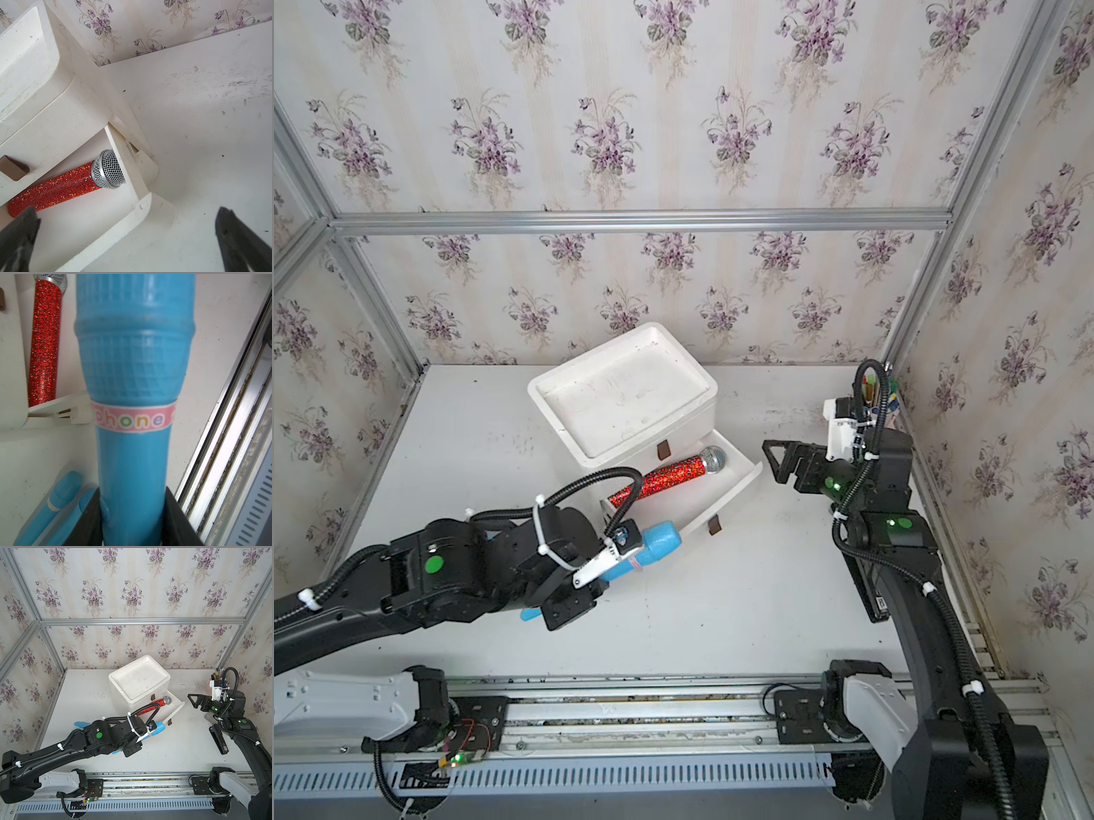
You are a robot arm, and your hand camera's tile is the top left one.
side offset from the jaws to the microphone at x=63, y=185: 9.2 cm left
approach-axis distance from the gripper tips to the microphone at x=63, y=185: 13.8 cm
